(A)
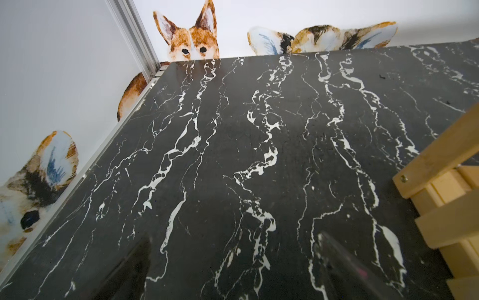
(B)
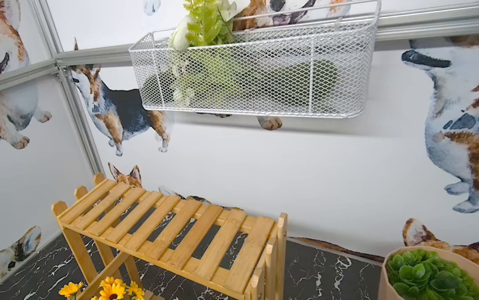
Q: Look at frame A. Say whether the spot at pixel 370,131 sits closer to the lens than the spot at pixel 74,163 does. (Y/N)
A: Y
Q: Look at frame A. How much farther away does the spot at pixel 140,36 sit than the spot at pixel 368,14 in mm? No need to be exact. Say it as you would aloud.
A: fifty-one millimetres
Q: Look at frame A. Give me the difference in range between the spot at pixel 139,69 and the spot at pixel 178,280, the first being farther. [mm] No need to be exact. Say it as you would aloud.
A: two hundred sixty-four millimetres
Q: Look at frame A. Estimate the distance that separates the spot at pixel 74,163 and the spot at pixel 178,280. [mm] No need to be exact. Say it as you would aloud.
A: two hundred seventy-seven millimetres
